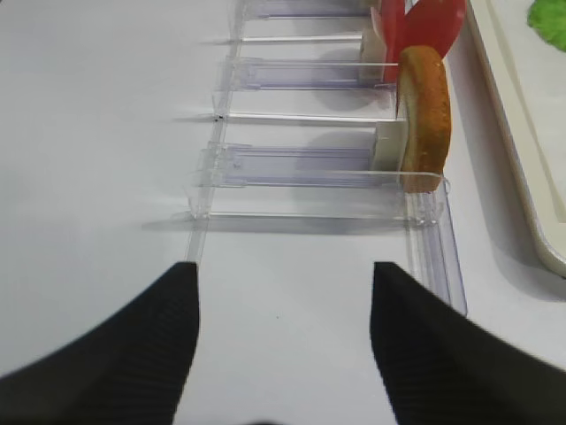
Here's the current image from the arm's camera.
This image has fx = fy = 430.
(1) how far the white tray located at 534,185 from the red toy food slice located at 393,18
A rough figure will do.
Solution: 0.17 m
